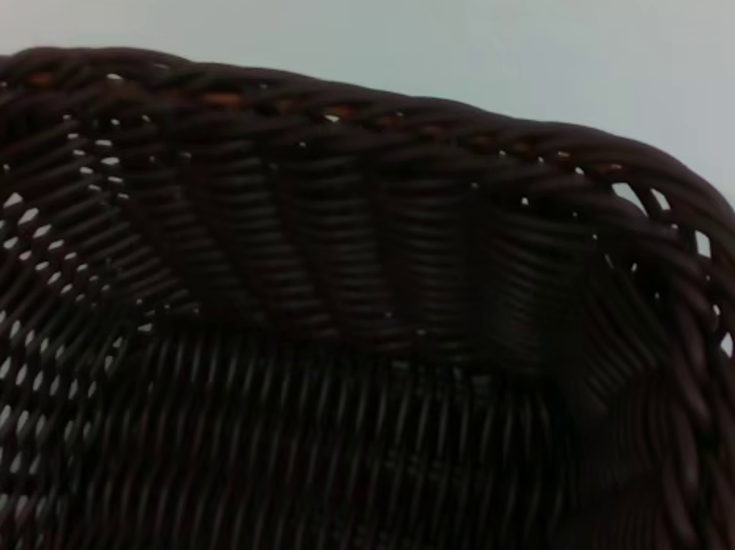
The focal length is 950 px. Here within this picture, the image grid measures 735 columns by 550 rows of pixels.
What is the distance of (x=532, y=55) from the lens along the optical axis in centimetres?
30.4

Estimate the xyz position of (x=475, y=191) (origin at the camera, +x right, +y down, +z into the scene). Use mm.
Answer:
(21, -16, 185)

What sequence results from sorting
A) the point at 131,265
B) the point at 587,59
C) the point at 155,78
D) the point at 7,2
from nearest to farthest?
the point at 155,78, the point at 131,265, the point at 587,59, the point at 7,2

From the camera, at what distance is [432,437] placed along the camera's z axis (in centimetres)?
26.0

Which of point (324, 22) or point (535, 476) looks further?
point (324, 22)

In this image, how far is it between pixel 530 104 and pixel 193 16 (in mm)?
127

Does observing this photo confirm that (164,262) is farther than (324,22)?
No

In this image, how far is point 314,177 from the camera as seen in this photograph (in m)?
0.20

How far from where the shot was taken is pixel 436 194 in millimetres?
191

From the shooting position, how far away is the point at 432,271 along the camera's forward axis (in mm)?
219

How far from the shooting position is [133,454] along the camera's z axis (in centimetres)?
27.9

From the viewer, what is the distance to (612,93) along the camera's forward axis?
0.29m

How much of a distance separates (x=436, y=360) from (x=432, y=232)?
0.07 metres

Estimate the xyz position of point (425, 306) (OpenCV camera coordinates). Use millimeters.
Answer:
(14, 8, 236)

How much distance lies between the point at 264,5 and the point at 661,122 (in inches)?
5.63

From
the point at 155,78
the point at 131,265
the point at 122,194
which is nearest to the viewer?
the point at 155,78

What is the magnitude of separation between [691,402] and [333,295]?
11.1 centimetres

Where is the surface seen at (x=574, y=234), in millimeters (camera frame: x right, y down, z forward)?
(40, -8, 181)

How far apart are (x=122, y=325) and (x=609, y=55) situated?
0.562 feet

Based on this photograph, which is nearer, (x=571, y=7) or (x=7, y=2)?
(x=571, y=7)

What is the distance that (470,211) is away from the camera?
191 millimetres

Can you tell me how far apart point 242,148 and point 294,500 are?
106 millimetres

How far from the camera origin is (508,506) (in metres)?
0.25
